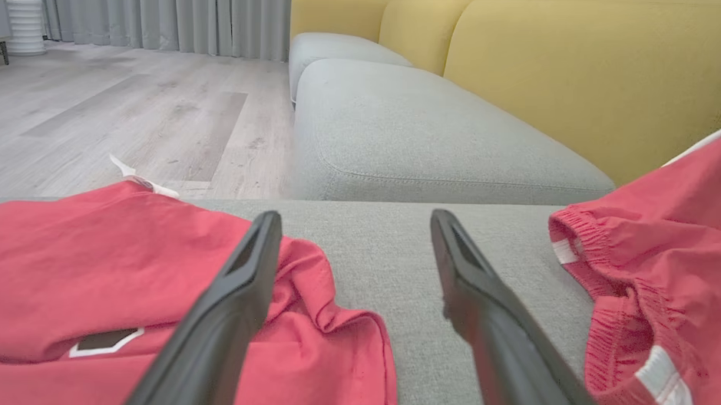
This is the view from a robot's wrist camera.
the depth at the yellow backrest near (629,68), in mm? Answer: 725 mm
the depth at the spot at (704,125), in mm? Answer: 601 mm
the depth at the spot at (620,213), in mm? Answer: 295 mm
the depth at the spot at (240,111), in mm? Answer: 1851 mm
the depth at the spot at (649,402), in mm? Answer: 174 mm
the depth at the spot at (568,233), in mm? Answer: 308 mm
